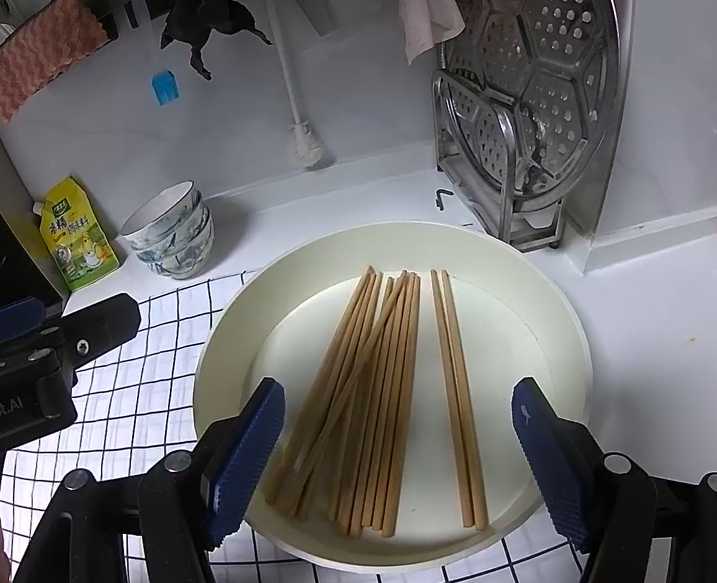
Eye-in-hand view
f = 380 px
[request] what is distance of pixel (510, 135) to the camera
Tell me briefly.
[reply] Close to 29.5 centimetres.
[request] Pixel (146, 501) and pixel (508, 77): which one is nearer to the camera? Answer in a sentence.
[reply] Pixel (146, 501) is closer.
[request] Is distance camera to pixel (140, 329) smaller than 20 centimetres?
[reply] No.
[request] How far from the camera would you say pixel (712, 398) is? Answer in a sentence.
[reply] The camera is 23.0 centimetres from pixel (712, 398).
